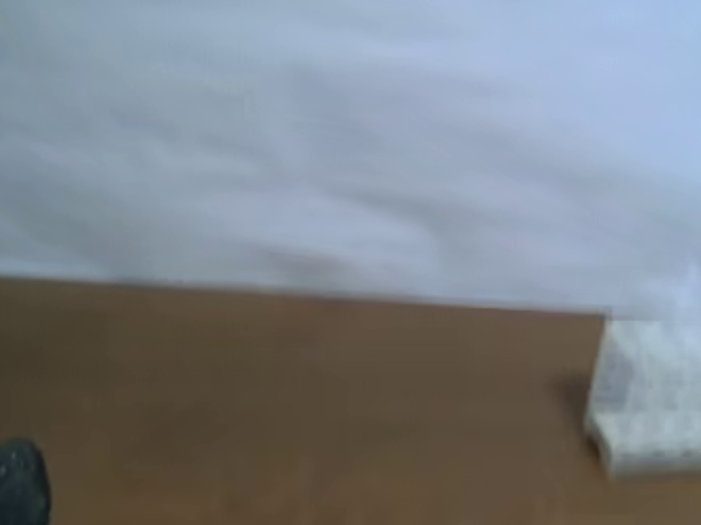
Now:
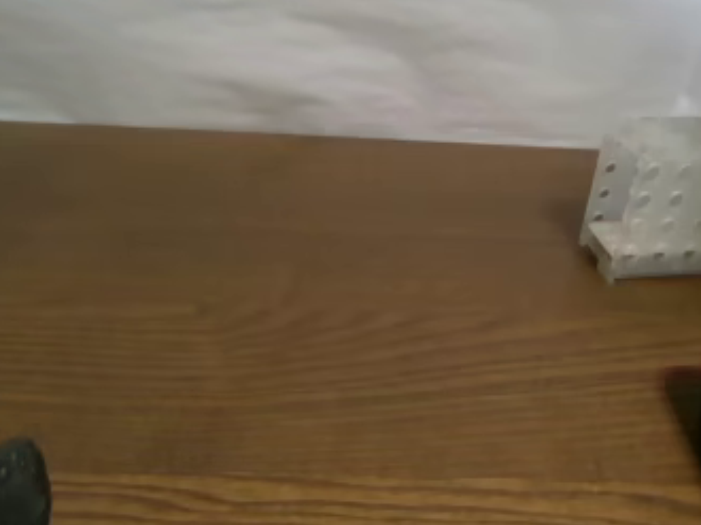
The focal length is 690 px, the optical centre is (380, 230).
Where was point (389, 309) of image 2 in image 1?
[401, 507]
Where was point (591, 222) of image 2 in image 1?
[594, 412]
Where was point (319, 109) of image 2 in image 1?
[342, 272]
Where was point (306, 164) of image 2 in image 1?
[328, 331]
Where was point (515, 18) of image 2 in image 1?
[526, 195]
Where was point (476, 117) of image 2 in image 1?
[491, 282]
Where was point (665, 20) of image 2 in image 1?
[670, 198]
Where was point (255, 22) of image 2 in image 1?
[284, 196]
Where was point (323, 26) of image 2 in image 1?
[347, 200]
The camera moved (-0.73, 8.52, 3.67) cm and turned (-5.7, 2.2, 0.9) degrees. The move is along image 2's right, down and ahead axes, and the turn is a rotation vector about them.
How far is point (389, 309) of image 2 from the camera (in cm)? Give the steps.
Match in image 1: (401, 507)
Lens distortion: small
Without the rotation = (401, 507) rotated by (5.7, -2.2, -0.9) degrees = (378, 430)
Shift in y = 430 - 309 = 121 px
Pixels from centre = 430 - 230 = 200 px
Depth = (focal length * move down - pixels from centre * move ahead) / shift = (690 * 8.52 - 200 * 3.67) / 121 = (5878.8 - 734) / 121 = 5144.8 / 121 = 42.5 cm
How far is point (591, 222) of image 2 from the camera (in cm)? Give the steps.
Match in image 1: (594, 412)
Lens distortion: small
Without the rotation = (594, 412) rotated by (5.7, -2.2, -0.9) degrees = (563, 336)
Shift in y = 336 - 222 = 114 px
Pixels from centre = 336 - 230 = 106 px
Depth = (focal length * move down - pixels from centre * move ahead) / shift = (690 * 8.52 - 106 * 3.67) / 114 = (5878.8 - 389.02) / 114 = 5489.78 / 114 = 48.2 cm
